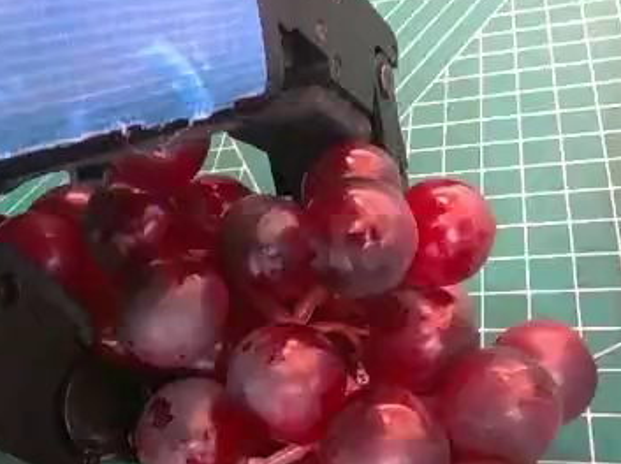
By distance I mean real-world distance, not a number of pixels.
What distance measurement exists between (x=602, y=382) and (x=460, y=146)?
0.08m

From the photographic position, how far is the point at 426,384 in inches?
4.16

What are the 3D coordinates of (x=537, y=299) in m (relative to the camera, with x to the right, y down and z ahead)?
(0.052, 0.016, 0.161)

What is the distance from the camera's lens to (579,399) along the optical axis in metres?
0.11

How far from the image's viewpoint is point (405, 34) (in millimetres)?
250

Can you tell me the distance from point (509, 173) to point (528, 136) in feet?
0.05

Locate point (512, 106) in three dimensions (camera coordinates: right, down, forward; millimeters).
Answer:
(59, -37, 210)

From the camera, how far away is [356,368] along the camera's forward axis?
108mm

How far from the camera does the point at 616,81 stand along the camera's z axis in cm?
20.6

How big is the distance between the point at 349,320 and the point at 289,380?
1.8cm

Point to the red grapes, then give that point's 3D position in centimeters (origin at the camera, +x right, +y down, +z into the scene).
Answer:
(342, 396), at (0.5, 2.4, 10.1)

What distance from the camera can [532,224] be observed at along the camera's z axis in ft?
0.58

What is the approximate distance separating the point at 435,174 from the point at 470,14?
0.08m

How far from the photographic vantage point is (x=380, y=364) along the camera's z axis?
0.350 ft

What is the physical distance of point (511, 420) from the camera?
97 mm
